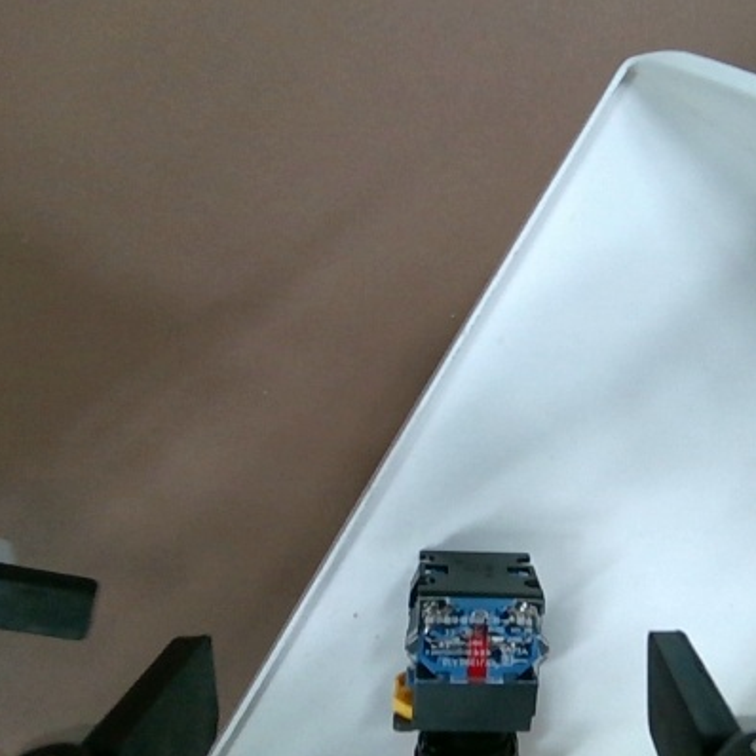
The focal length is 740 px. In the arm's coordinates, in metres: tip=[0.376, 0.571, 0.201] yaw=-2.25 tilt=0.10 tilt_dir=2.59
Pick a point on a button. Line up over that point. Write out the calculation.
Button: at (473, 671)
Where the gripper would land: (434, 596)
Offset right in the image ≈ 0.010 m
Offset up in the image ≈ -0.019 m
Image right, in the arm's axes = (cos(yaw), sin(yaw)) = (cos(-2.25), sin(-2.25)) = (-0.628, -0.778)
Image up, in the arm's axes = (-sin(yaw), cos(yaw)) = (0.778, -0.628)
Move = offset right × image right + offset up × image up = 0.010 × (-0.628, -0.778) + (-0.019) × (0.778, -0.628) = (-0.021, 0.004) m
Goal = tip + move = (0.376, 0.571) + (-0.021, 0.004) = (0.355, 0.575) m
Distance to move = √((-0.021)² + 0.004²) = 0.021 m
Lined up before the move (within 0.02 m)? 0.021 ≥ 0.02, so no
